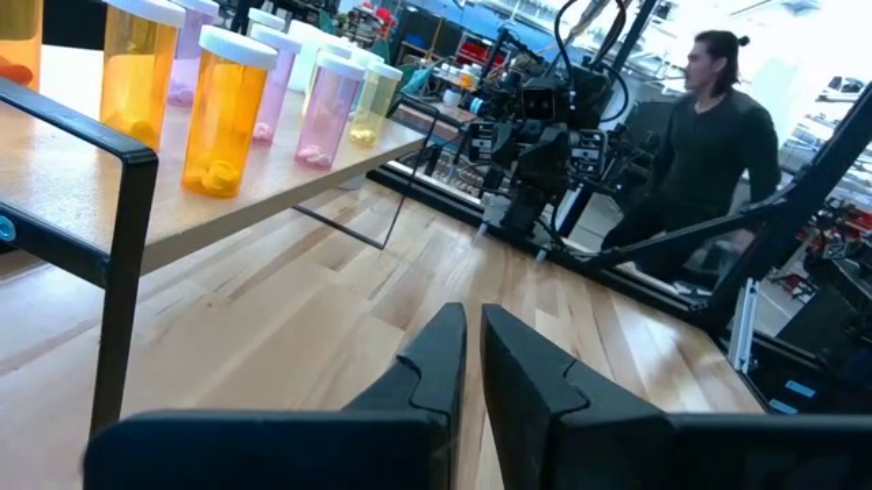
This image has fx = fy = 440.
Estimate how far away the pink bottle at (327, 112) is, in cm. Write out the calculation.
Real span ~ 2.2 cm
Opposite edges: (308, 106), (346, 118)
Apparent span = sqrt((346 - 308)**2 + (118 - 106)**2) = 40 px
Depth = focal length * real span / apparent span = 440 * 2.2 / 40 = 24.2 cm
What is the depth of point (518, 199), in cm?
74.2
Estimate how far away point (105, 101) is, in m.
0.173
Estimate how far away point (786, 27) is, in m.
3.381
